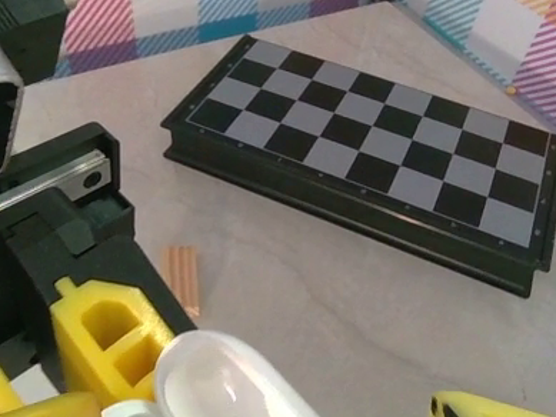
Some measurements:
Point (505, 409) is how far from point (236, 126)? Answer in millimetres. 464 mm
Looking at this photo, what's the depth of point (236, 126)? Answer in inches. 20.8 in
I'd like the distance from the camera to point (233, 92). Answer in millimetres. 562 mm
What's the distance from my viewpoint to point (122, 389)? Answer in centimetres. 11.9 cm
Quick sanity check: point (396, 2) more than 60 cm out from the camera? Yes
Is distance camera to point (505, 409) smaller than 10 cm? Yes
